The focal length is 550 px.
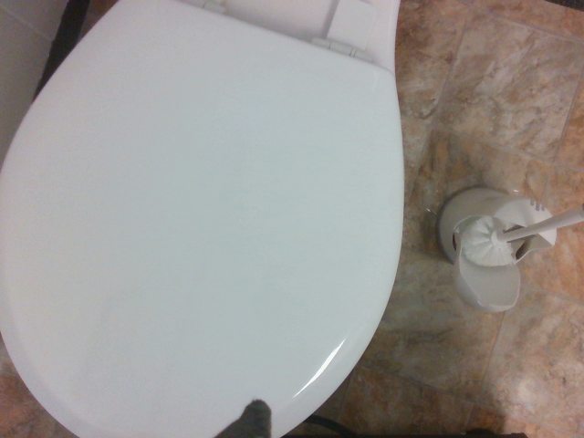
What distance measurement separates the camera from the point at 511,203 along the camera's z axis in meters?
0.678

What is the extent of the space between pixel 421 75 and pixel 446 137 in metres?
0.102

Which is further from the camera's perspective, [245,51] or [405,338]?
[405,338]

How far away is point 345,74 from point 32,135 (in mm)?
263

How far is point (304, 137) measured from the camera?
449 mm

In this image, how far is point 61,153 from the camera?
1.488ft

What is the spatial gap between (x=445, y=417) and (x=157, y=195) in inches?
23.39

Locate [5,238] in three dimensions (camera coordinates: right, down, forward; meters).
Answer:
(-0.233, 0.020, 0.451)

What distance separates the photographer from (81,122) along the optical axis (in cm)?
45.4

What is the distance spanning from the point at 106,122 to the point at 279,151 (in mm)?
144

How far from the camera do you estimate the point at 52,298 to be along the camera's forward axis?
444 mm

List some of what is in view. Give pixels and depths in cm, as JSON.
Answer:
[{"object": "seat lid", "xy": [201, 211], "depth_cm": 44.3}]

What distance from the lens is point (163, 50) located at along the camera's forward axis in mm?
461

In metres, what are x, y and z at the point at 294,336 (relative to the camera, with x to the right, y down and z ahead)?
(0.001, 0.096, 0.434)

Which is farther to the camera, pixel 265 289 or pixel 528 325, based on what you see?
pixel 528 325

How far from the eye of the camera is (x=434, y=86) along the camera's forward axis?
2.758ft

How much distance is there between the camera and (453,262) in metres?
0.782
